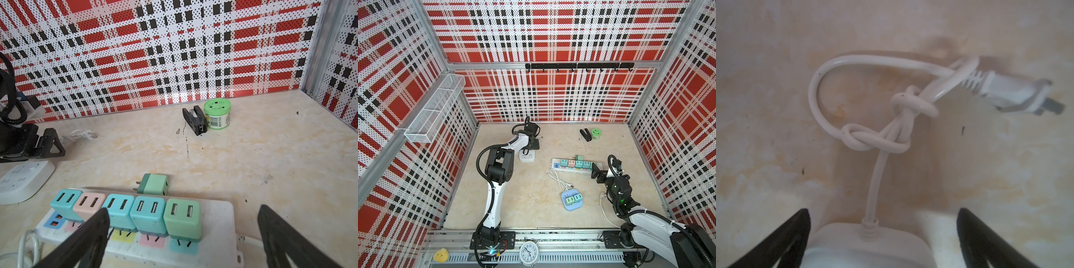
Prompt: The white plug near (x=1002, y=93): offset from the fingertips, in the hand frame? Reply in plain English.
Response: Relative to the gripper's fingertips, the white plug near (x=1002, y=93) is positioned 73 millimeters right, 67 millimeters up and 29 millimeters forward.

